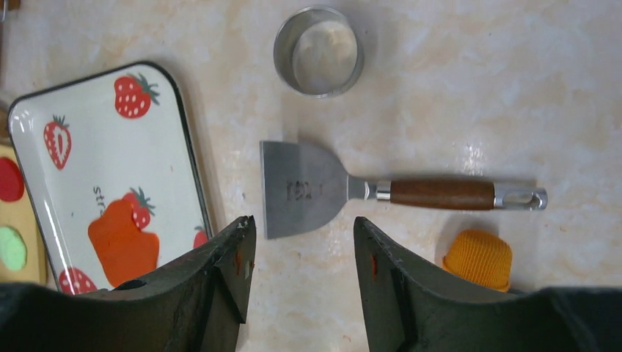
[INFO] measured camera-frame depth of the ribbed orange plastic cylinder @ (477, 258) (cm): 23
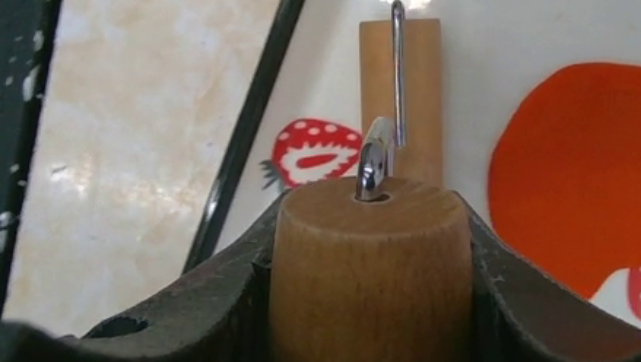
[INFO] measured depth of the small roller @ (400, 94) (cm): 24
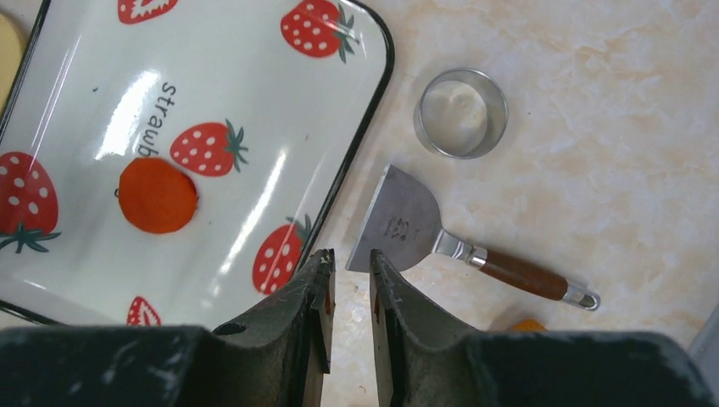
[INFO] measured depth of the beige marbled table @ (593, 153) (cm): 33
